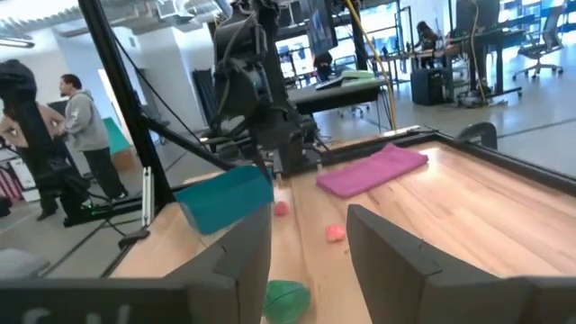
- wrist view, fingers at the green toy at pixel (286, 305), up or down? Use a full sentence.
- To aim directly at the green toy at pixel (286, 305), the end effector must shift, in its own camera frame, down.
- How far to the side of the end effector does the green toy at pixel (286, 305) lie? A rough figure will do. Use a full sentence.
- The horizontal offset in the image from the tool tip to the green toy at pixel (286, 305) is 10 mm to the left.
- How far does the arm still need to advance before the fingertips are even with the green toy at pixel (286, 305)? A rough figure will do. Use a full sentence.
- In the gripper's forward direction, the gap from the tips to the green toy at pixel (286, 305) measures 130 mm.
